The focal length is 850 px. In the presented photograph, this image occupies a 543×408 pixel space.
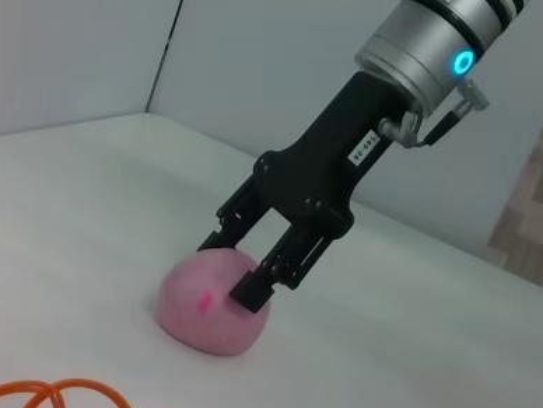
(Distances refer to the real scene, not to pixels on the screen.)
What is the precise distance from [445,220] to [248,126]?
223mm

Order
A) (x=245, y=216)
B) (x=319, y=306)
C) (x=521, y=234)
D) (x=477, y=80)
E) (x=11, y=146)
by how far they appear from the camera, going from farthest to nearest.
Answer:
(x=521, y=234) > (x=477, y=80) > (x=11, y=146) > (x=319, y=306) > (x=245, y=216)

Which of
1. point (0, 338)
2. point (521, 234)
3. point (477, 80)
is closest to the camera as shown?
point (0, 338)

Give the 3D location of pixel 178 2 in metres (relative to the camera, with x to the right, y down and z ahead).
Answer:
(-0.096, -0.208, 0.871)

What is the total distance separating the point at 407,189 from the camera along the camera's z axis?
860mm

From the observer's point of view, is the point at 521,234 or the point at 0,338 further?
the point at 521,234

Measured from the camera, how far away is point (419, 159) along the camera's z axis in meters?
0.850

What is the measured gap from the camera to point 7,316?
0.449 m

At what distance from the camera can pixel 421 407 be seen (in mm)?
518

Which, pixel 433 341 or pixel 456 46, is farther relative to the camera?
pixel 433 341

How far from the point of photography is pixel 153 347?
0.472 metres

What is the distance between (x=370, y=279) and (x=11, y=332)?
0.324 metres

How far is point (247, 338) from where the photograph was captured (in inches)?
19.18

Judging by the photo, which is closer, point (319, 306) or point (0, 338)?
point (0, 338)

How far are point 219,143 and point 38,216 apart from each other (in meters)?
0.345

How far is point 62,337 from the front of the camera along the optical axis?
44.9 cm

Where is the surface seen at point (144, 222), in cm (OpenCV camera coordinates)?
(-9.4, 1.4, 62.9)

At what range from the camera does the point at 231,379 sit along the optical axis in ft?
1.542

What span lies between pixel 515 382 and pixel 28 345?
0.341 metres

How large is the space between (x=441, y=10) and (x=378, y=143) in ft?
0.262

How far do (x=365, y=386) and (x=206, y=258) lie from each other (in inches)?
4.91

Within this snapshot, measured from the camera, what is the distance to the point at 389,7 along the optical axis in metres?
0.825

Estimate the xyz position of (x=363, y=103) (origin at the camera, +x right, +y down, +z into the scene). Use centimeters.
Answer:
(5.1, -5.6, 47.1)
